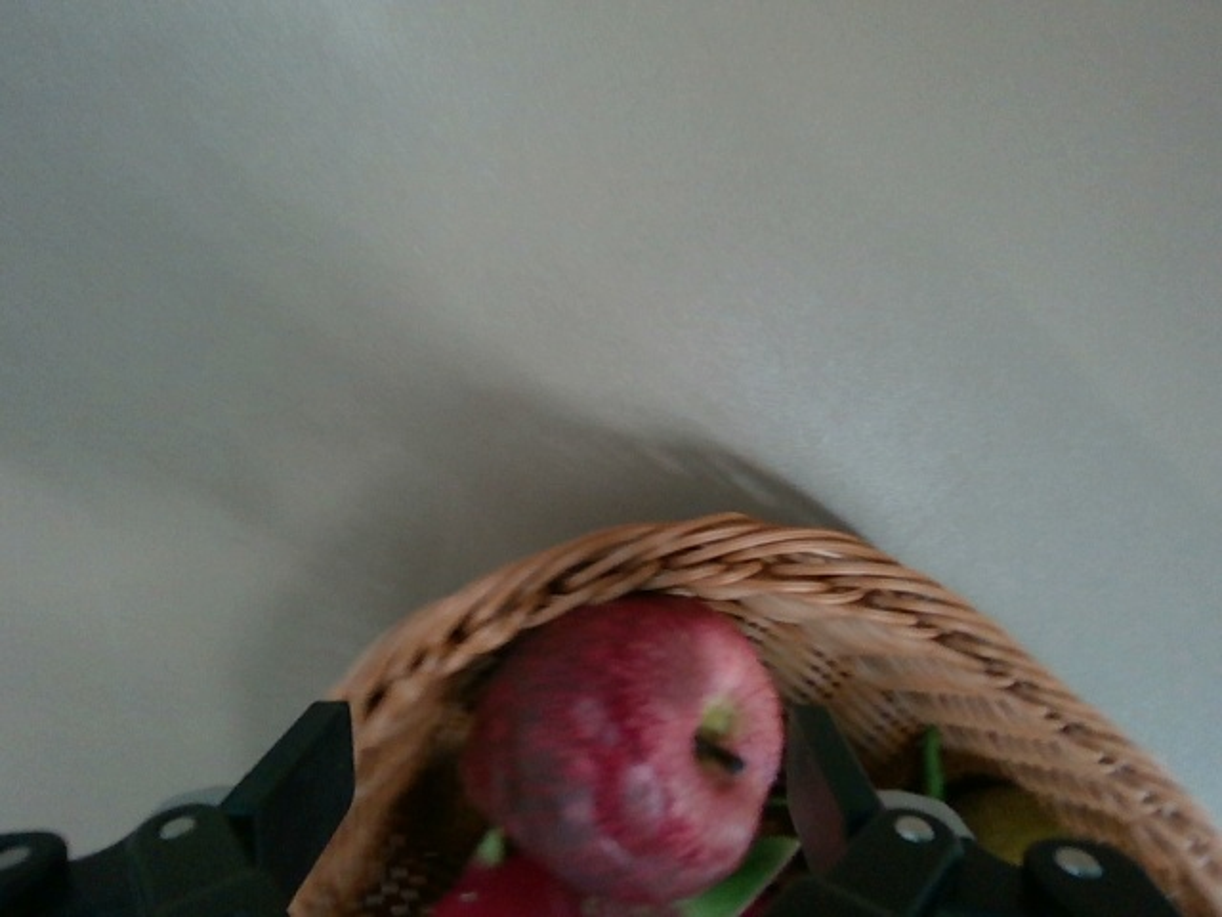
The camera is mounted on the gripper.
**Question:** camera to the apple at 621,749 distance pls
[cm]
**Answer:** 16.5

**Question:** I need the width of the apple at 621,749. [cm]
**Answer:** 7.2

